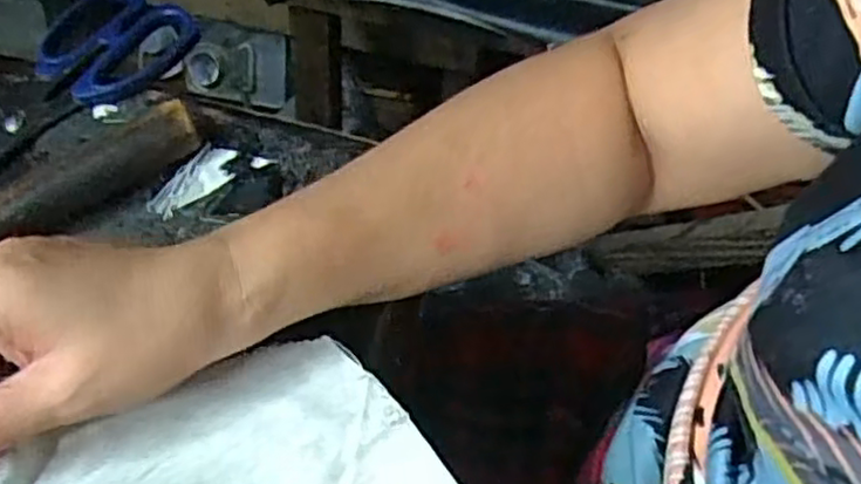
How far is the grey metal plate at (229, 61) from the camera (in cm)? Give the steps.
Edge pixels: (183, 59), (289, 82)
True size ~ 14.4 cm
Size in the image = sqrt((289 - 183)**2 + (82 - 59)**2) = 108 px
Focal length ~ 780 px
Depth = focal length * true size / size in the image = 780 * 14.4 / 108 = 104.0 cm
